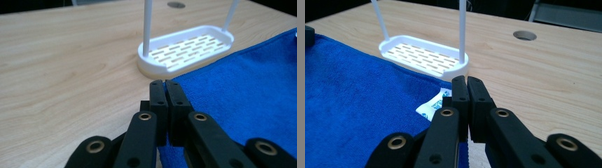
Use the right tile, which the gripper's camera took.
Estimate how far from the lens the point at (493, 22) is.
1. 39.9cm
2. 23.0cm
1
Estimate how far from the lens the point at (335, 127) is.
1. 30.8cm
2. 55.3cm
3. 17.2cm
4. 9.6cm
3
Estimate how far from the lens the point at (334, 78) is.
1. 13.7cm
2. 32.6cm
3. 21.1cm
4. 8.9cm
3
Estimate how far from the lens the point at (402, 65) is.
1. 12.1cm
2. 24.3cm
2
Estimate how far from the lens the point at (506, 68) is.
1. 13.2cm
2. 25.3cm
2
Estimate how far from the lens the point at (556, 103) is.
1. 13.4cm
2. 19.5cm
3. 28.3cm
2
